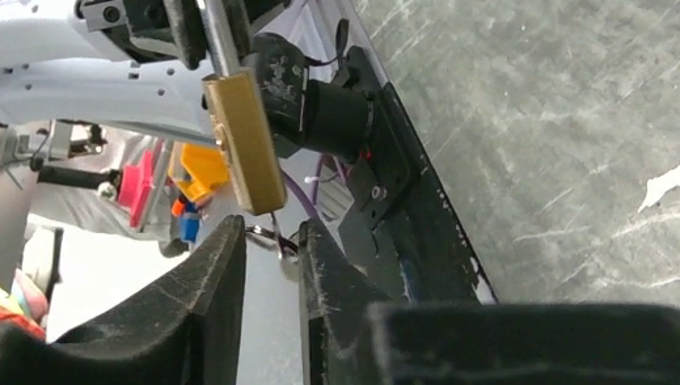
Which object, the spot at <286, 64> or the spot at <315, 22>, has more distance to the camera?

spot at <315, 22>

By how much does the camera's distance to the spot at <604, 51> exceed its distance to the spot at <236, 168> in cm? Roughly is fine.

19

Tell me the distance from the viewpoint to the spot at <471, 176>. Give it in cm. Roughly is fine.

40

